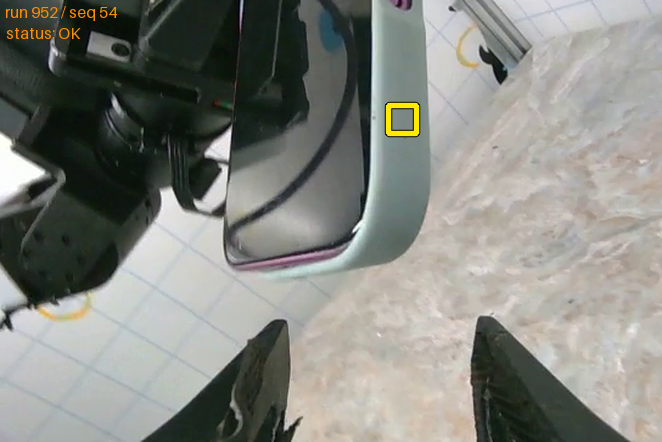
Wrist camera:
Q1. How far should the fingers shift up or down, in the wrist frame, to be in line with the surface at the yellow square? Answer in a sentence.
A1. The TCP, moving up or down in the tool frame to center on the surface at the yellow square, needs to go 47mm up.

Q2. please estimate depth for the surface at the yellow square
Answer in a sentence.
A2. The range from the camera to the surface at the yellow square is 76mm.

